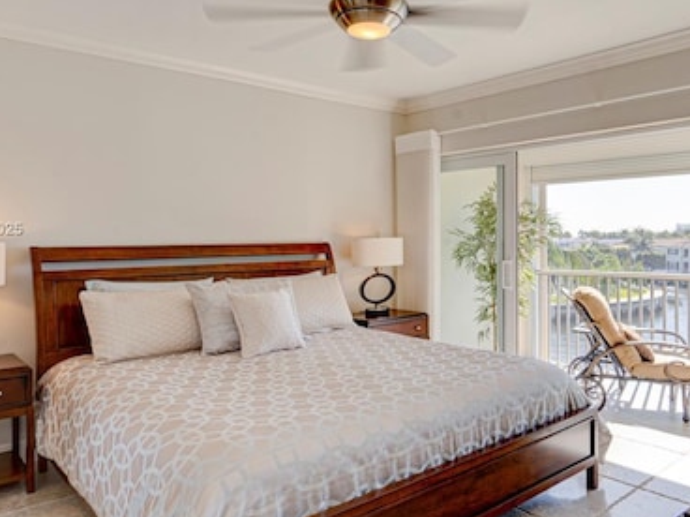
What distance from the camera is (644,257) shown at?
554 cm

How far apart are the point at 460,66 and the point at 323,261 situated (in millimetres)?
1872

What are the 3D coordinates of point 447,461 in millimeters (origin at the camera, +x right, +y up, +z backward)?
(421, -821, -2367)

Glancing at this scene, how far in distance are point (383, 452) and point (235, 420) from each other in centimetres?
56

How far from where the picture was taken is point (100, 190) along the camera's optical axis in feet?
12.5

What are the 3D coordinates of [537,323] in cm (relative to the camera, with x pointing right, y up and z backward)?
(194, -64, -572)

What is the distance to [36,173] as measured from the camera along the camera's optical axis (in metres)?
3.58

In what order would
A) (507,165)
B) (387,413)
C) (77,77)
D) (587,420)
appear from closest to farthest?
(387,413)
(587,420)
(77,77)
(507,165)

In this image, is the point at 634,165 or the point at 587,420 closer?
the point at 587,420

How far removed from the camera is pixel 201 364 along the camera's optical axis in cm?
316

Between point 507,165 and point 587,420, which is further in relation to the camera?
point 507,165

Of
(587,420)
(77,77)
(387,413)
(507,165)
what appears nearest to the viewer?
(387,413)

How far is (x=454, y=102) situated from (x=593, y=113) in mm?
1291

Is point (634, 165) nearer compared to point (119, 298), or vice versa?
point (119, 298)

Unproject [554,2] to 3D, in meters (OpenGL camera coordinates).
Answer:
(1.13, 1.38, -2.99)

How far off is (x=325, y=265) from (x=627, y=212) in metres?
3.15

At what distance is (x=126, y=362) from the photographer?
10.6 feet

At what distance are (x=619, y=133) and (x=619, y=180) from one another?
202cm

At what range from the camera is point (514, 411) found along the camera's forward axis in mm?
2634

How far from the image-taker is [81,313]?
362 centimetres

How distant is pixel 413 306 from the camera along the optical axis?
5235mm

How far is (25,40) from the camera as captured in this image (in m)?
3.50

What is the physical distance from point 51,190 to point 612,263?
196 inches
